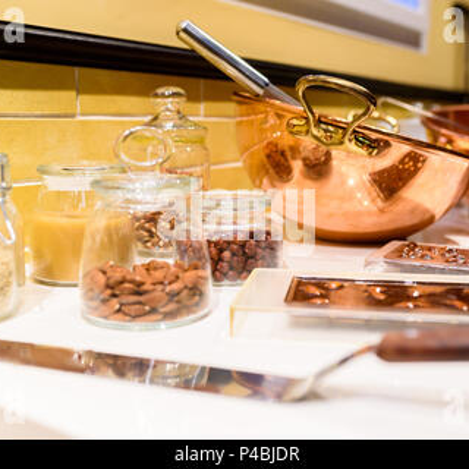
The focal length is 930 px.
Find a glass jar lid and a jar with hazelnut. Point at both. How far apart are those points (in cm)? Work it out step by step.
Glass jar lid: at (147, 186), depth ~ 72.6 cm
Jar with hazelnut: at (241, 235), depth ~ 82.6 cm
Difference in the image plane ~ 8.3 cm
Depth difference = 82.6 - 72.6 = 10.0 cm
Distance = sqrt(difference in the image plane**2 + depth difference**2) = sqrt(8.3**2 + 10.0**2) = 13.0 cm
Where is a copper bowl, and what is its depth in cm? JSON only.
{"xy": [346, 167], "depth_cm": 91.0}
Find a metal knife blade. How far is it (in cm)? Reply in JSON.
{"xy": [135, 370], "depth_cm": 64.3}
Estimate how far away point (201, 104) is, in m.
1.174
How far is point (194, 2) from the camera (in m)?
1.134
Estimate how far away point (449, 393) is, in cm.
61.6
